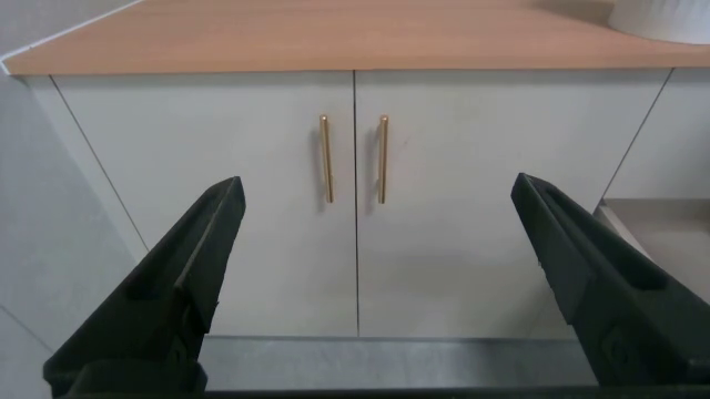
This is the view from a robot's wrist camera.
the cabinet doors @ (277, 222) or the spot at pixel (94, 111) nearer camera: the spot at pixel (94, 111)
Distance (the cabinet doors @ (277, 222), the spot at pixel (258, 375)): 21.6 in
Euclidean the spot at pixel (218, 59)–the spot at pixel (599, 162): 22.4 in
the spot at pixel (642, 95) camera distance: 19.2 in
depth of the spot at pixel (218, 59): 17.9 in
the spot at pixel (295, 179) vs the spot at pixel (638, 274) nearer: the spot at pixel (638, 274)
